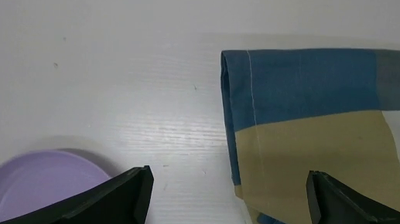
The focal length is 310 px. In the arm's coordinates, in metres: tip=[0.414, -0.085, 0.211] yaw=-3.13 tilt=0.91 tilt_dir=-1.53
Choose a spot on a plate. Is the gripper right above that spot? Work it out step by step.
Plate: at (46, 178)
Where the gripper would land: (238, 164)
Error right in the image ≈ -0.224 m
Error up in the image ≈ -0.022 m
Image right, in the arm's axes = (cos(yaw), sin(yaw)) = (cos(-3.13), sin(-3.13)) = (-1.000, -0.012)
Image up, in the arm's axes = (-sin(yaw), cos(yaw)) = (0.012, -1.000)
Move = error right × image right + error up × image up = -0.224 × (-1.000, -0.012) + (-0.022) × (0.012, -1.000) = (0.224, 0.025) m
New position = tip + move = (0.414, -0.085) + (0.224, 0.025) = (0.638, -0.060) m
Length of the move = √(0.224² + 0.025²) = 0.225 m
Lined up (within 0.02 m)? 0.225 ≥ 0.02, so no
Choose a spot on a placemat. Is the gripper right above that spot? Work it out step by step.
Placemat: at (317, 93)
Where the gripper would land: (238, 164)
Error right in the image ≈ 0.073 m
Error up in the image ≈ 0.067 m
Image right, in the arm's axes = (cos(yaw), sin(yaw)) = (cos(-3.13), sin(-3.13)) = (-1.000, -0.012)
Image up, in the arm's axes = (-sin(yaw), cos(yaw)) = (0.012, -1.000)
Move = error right × image right + error up × image up = 0.073 × (-1.000, -0.012) + 0.067 × (0.012, -1.000) = (-0.072, -0.068) m
New position = tip + move = (0.414, -0.085) + (-0.072, -0.068) = (0.342, -0.153) m
Length of the move = √((-0.072)² + (-0.068)²) = 0.099 m
Lined up (within 0.02 m)? 0.099 ≥ 0.02, so no
